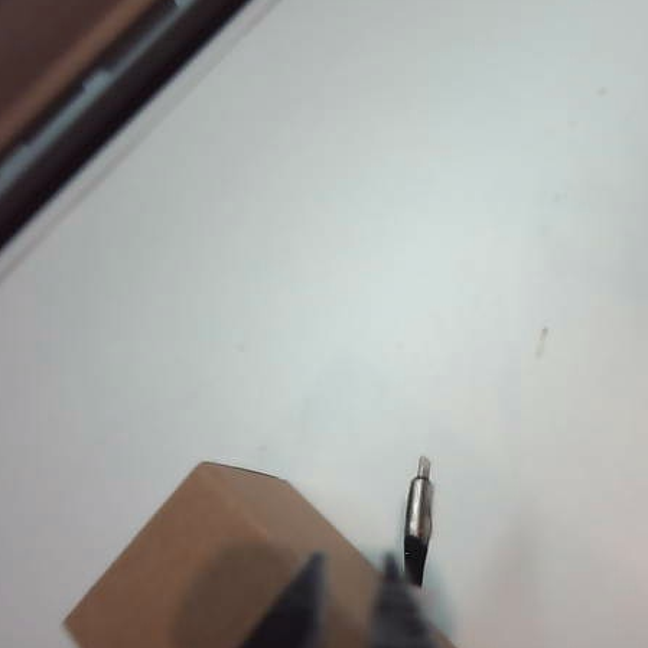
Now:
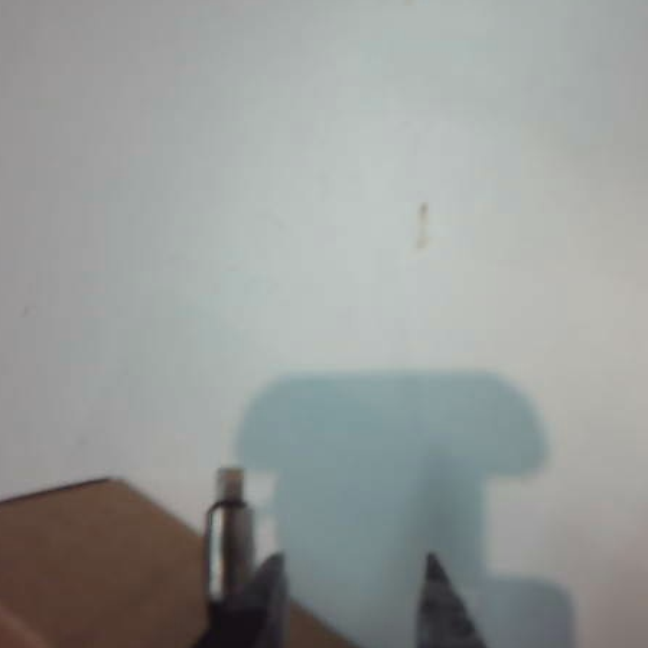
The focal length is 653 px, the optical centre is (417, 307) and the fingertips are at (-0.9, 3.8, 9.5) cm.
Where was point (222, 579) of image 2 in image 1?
[418, 522]
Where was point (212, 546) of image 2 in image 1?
[414, 499]
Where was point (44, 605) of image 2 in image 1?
[275, 526]
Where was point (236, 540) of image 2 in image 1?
[426, 501]
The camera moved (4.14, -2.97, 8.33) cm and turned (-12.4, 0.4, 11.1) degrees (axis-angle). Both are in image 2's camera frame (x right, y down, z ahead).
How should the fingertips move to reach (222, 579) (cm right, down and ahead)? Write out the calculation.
Match in image 1: (418, 522)
Lens distortion: small
Without the rotation = (418, 522) rotated by (12.4, -0.4, -11.1) degrees = (440, 371)
Shift in x = 440 − 222 = 218 px
Pixels from centre = 440 − 417 = 23 px
Depth = (focal length × move right − pixels from centre × move ahead) ÷ shift = (653 × 4.14 − 23 × 8.33) ÷ 218 = (2703.42 − 191.59) ÷ 218 = 2511.83 ÷ 218 = 11.5 cm
Right of the camera = (x − centre x) × depth ÷ focal length = (222 − 417) × 11.5 ÷ 653 = -3.4 cm
Down from the camera = (y − centre y) × depth ÷ focal length = (579 − 307) × 11.5 ÷ 653 = 4.8 cm
Offset = (right, down, depth) − fingertips = (-3.4, 4.8, 11.5) − (-0.9, 3.8, 9.5) = (-2.5, 1.0, 2.0) cm
Between the fingers? no
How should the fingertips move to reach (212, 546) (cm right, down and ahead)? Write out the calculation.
Match in image 1: (414, 499)
Lens distortion: small
Without the rotation = (414, 499) rotated by (12.4, -0.4, -11.1) degrees = (432, 351)
Shift in x = 432 − 212 = 220 px
Pixels from centre = 432 − 417 = 15 px
Depth = (focal length × move right − pixels from centre × move ahead) ÷ shift = (653 × 4.14 − 15 × 8.33) ÷ 220 = (2703.42 − 124.95) ÷ 220 = 2578.47 ÷ 220 = 11.7 cm
Right of the camera = (x − centre x) × depth ÷ focal length = (212 − 417) × 11.7 ÷ 653 = -3.7 cm
Down from the camera = (y − centre y) × depth ÷ focal length = (546 − 307) × 11.7 ÷ 653 = 4.3 cm
Offset = (right, down, depth) − fingertips = (-3.7, 4.3, 11.7) − (-0.9, 3.8, 9.5) = (-2.8, 0.5, 2.2) cm
Between the fingers? no
